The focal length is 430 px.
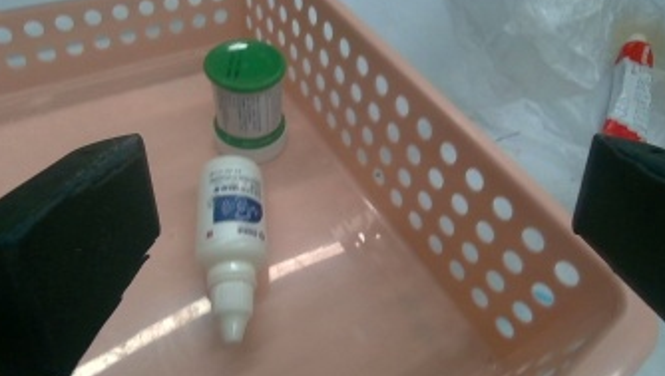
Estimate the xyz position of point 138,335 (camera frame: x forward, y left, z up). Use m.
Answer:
(0.183, 0.081, -0.061)

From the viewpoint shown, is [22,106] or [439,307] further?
[22,106]

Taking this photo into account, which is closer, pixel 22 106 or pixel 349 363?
pixel 349 363

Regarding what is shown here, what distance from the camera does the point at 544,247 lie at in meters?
0.145

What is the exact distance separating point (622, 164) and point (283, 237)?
165mm

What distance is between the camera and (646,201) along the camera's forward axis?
0.222ft

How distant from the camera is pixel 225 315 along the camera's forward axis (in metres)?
0.172

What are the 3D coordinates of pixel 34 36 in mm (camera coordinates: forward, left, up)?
(240, 165, 84)

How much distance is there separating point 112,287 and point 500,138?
25.5 centimetres

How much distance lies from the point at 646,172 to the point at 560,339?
9.7cm

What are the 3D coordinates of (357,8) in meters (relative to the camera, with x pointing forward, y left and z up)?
(0.351, -0.021, 0.147)

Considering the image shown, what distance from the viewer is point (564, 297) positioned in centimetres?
14.5

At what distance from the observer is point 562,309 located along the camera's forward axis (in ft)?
0.484

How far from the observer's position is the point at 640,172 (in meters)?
0.068

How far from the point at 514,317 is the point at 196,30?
25.4 cm

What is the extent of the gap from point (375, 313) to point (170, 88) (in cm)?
18.7

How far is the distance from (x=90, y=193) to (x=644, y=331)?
13.8 centimetres

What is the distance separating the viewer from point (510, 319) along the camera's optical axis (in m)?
0.172

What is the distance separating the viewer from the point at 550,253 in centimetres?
14.4

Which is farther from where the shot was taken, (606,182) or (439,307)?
(439,307)

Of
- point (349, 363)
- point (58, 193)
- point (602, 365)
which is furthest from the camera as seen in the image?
point (349, 363)

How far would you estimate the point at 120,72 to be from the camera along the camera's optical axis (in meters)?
0.275

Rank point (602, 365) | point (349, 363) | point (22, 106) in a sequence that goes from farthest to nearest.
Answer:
point (22, 106), point (349, 363), point (602, 365)
